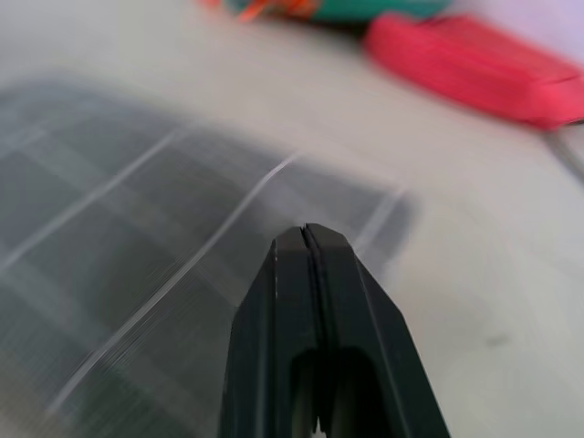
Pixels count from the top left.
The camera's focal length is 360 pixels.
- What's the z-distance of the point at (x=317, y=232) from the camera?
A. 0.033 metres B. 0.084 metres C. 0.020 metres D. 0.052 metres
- B
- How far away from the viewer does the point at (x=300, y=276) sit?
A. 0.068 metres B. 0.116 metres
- A
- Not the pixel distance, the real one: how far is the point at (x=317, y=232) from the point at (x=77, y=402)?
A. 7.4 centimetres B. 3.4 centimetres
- A
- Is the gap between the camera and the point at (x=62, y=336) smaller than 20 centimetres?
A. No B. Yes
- B
